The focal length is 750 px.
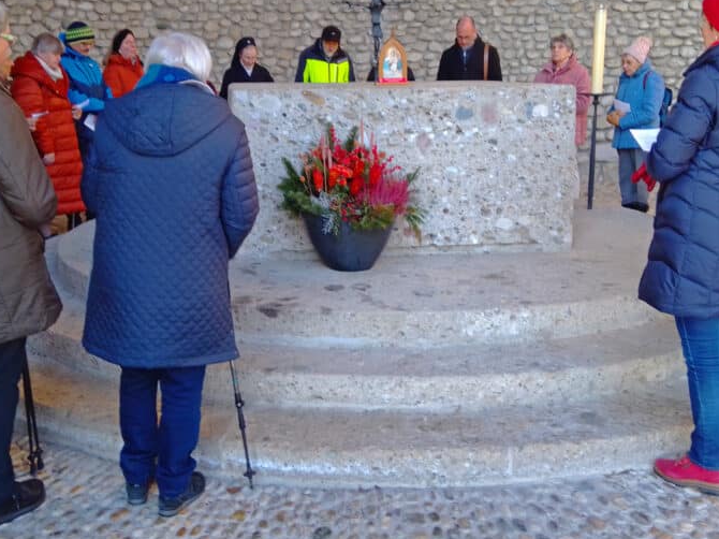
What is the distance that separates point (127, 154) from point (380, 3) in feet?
8.04

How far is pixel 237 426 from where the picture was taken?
279cm

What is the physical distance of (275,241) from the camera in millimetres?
3953

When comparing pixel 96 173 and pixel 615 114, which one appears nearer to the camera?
pixel 96 173

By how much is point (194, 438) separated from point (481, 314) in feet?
4.45

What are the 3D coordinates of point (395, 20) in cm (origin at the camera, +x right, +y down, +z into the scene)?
(52, -363, 1078)

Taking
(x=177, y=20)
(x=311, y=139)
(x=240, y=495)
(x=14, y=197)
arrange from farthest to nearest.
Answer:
1. (x=177, y=20)
2. (x=311, y=139)
3. (x=240, y=495)
4. (x=14, y=197)

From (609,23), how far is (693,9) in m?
1.04

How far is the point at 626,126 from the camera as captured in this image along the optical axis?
5.96m

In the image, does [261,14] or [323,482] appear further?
[261,14]

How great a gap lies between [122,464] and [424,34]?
940 cm

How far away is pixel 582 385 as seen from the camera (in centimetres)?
301

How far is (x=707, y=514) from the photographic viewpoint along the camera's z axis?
2450 mm

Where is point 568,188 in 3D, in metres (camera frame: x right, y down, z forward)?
(1.12, -0.44, 4.06)

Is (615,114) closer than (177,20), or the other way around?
(615,114)

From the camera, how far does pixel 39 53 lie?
16.1 feet

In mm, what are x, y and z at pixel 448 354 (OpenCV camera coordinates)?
(360, 346, 3119)

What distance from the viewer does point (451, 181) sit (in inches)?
156

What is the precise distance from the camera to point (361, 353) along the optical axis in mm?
3102

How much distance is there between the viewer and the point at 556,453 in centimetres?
264

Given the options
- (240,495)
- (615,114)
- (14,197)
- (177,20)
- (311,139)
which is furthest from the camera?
(177,20)

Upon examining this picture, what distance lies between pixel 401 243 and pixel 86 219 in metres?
3.76

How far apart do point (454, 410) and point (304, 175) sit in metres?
1.42
